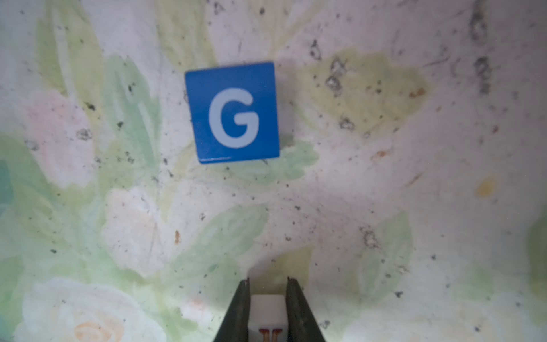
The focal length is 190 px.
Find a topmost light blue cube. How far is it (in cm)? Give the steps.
Position in the image: (232, 93)
Edges: (191, 118), (276, 109)
Span in the image = √((276 − 191)² + (118 − 109)²) = 85 px
True span ≈ 2.9 cm
Distance = focal length × true span ÷ span in the image = 190 × 2.9 ÷ 85 = 6.5 cm
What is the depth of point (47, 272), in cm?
10.2
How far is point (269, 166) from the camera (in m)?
0.084
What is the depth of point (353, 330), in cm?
10.3
